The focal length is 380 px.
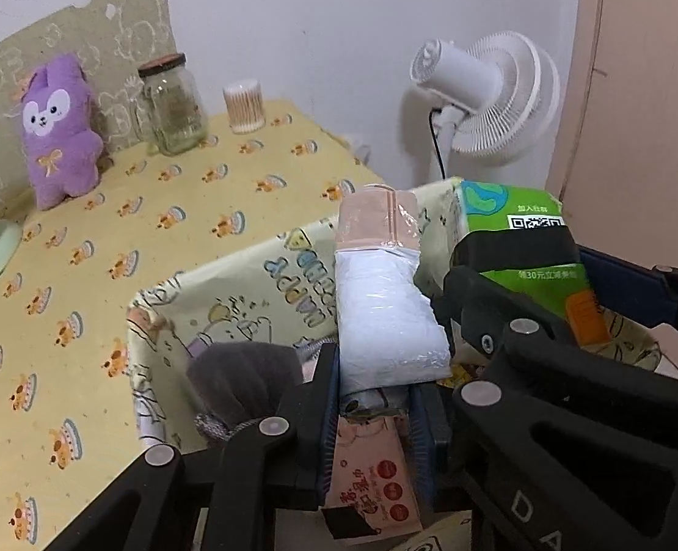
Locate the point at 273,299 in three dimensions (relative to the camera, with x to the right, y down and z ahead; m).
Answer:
(-0.034, 0.013, 0.192)

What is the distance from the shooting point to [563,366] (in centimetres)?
6.2

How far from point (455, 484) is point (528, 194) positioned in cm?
11.7

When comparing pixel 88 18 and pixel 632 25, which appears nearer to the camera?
pixel 88 18

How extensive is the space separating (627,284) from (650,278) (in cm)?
1.0

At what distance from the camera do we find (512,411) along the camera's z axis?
0.06m

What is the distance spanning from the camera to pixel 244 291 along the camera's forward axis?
7.14 inches

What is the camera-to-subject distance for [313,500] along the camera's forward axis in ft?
0.22

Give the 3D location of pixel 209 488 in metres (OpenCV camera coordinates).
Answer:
(-0.028, 0.045, 0.067)

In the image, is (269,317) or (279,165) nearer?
(269,317)

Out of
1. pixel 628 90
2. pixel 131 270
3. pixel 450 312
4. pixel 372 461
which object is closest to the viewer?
pixel 450 312

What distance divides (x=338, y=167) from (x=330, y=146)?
59 millimetres

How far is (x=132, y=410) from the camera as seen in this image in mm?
224

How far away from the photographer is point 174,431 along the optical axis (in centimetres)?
12.9

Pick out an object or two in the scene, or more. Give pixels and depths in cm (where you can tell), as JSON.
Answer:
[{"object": "yellow cartoon-print fabric bin", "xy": [217, 276], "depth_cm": 17.1}, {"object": "purple plush bunny", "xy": [57, 131], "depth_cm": 39.2}, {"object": "pink tissue pack", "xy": [373, 485], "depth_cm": 14.9}, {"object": "cotton-swab tub", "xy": [244, 105], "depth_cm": 49.7}, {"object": "glass jar", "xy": [174, 105]}]

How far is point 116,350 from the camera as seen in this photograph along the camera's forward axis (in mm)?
261

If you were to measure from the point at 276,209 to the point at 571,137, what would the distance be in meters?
1.05

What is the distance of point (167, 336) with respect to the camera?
169 mm
